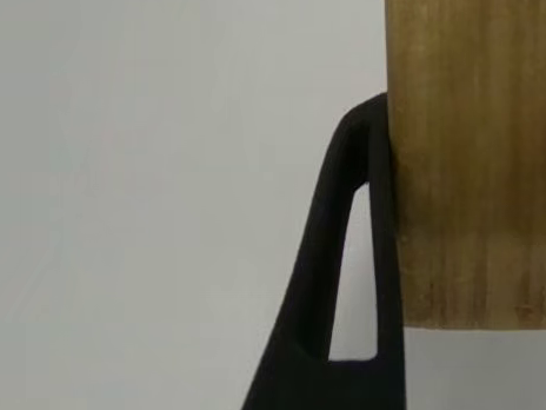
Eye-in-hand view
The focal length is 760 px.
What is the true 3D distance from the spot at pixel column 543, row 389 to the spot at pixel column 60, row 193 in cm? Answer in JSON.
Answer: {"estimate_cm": 16.0}
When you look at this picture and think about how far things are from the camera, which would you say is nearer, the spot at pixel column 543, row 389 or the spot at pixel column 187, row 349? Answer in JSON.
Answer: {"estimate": "spot at pixel column 543, row 389"}
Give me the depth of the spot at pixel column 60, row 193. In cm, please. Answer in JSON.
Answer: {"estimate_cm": 25.4}
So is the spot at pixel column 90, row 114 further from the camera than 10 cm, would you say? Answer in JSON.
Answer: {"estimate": true}
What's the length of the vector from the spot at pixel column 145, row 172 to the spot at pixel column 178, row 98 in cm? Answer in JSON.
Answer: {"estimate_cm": 2.6}
